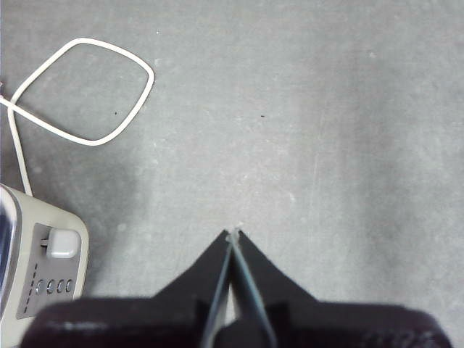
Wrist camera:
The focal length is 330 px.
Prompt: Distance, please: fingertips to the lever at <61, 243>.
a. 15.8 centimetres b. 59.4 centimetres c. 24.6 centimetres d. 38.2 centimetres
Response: c.

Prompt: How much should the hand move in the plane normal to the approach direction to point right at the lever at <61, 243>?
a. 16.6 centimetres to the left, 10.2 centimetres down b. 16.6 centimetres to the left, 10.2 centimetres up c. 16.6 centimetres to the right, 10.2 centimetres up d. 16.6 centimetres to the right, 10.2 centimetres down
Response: a.

